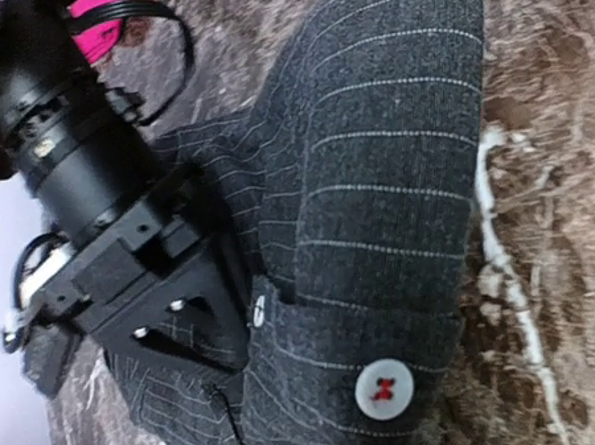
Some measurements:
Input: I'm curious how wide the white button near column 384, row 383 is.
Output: about 0.011 metres
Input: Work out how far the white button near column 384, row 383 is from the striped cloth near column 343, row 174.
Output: about 0.044 metres
